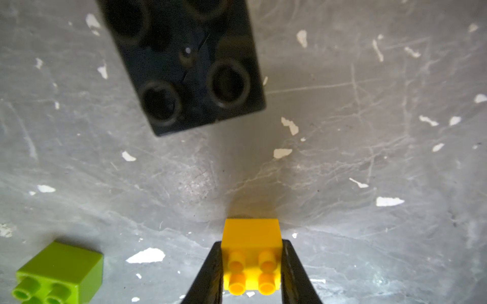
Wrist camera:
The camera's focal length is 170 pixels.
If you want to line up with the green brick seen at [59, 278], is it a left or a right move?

Left.

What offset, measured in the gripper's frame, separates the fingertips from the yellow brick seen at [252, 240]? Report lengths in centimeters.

Right 0.1cm / up 1.2cm / back 0.3cm.

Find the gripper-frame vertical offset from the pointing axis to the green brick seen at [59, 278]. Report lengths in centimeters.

Down 1.5cm.

